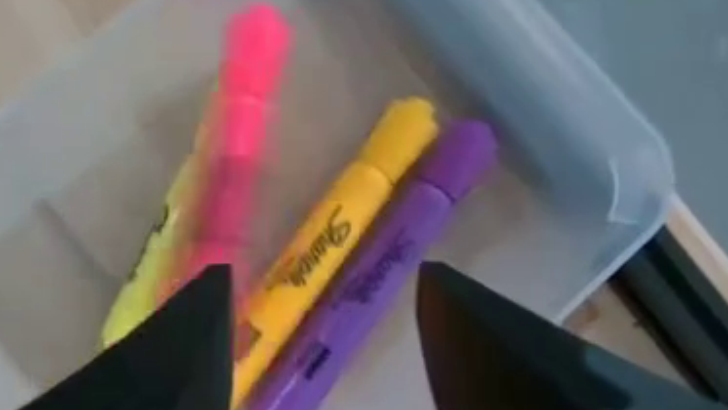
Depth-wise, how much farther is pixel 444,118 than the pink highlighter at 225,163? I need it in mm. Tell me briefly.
31 millimeters more distance.
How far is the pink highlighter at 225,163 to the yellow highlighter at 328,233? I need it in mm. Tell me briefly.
Just about 39 millimeters.
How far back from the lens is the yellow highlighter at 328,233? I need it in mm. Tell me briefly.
Approximately 201 millimeters.
